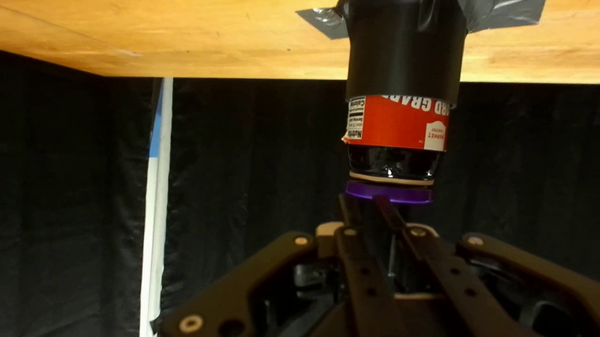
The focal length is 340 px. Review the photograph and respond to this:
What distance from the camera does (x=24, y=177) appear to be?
2.061ft

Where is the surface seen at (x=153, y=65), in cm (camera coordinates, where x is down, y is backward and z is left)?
(-16.3, -53.6, 23.1)

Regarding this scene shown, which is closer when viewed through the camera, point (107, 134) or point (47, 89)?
point (47, 89)

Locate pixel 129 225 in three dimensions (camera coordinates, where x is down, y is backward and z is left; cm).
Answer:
(14.5, -90.1, 45.1)

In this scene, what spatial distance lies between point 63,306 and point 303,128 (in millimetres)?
658

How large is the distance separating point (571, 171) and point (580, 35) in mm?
490

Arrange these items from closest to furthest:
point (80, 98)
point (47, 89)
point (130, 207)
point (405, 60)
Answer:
point (405, 60)
point (47, 89)
point (80, 98)
point (130, 207)

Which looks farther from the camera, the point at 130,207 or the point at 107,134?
the point at 130,207

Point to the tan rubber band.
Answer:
(391,179)

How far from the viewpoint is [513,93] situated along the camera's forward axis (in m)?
0.680

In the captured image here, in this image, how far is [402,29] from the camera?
0.716 feet

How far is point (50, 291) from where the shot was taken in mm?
717

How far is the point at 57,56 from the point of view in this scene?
1.738 ft

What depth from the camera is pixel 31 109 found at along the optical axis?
24.24 inches

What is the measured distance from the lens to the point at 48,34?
0.410m

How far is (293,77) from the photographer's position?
534 mm

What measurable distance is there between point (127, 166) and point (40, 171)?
8.58 inches

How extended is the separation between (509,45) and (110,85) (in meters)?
0.777
